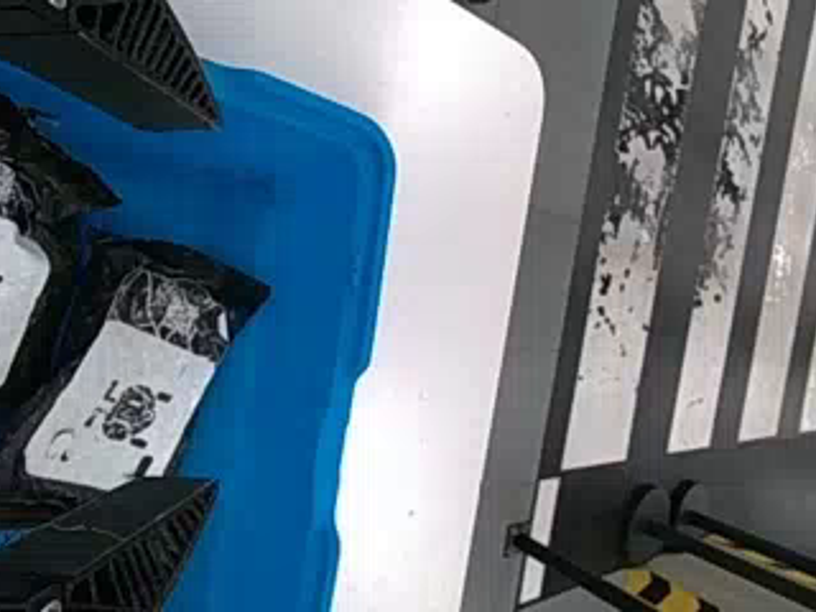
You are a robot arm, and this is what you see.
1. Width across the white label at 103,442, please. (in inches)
2.2 in
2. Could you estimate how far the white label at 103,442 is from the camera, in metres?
0.223 m
